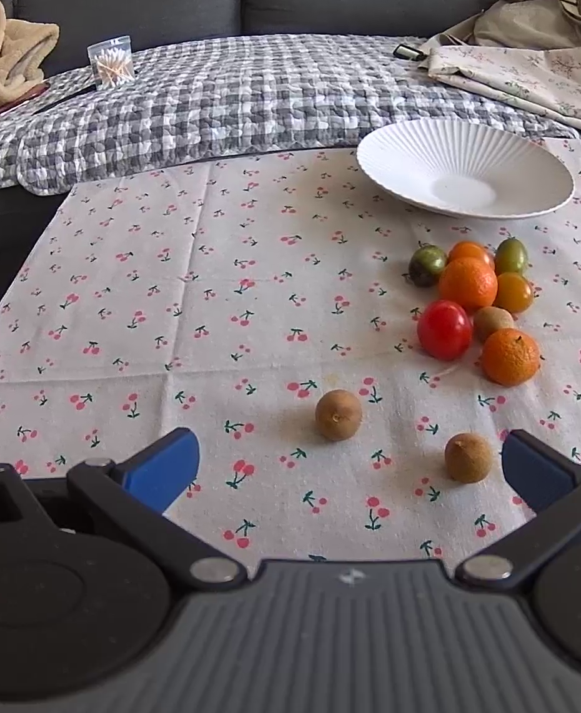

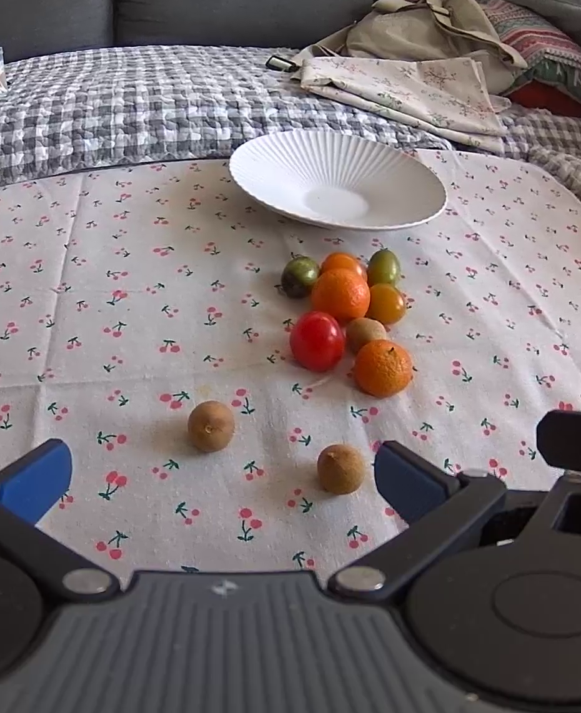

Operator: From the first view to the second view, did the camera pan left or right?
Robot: Right
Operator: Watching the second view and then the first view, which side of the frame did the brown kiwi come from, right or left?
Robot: Left
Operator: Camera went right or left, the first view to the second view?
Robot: Right
